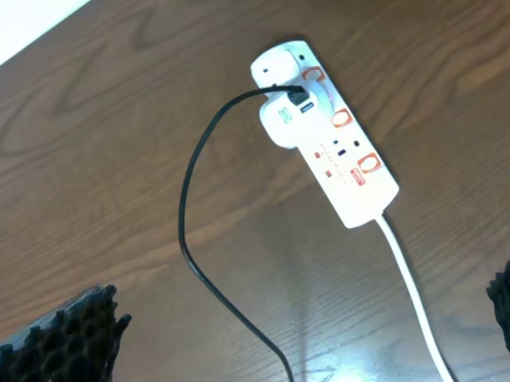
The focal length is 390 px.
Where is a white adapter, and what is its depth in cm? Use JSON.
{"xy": [311, 123], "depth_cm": 36.8}
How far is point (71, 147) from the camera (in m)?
0.48
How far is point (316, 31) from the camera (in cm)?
43.4
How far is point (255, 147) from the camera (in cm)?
43.3
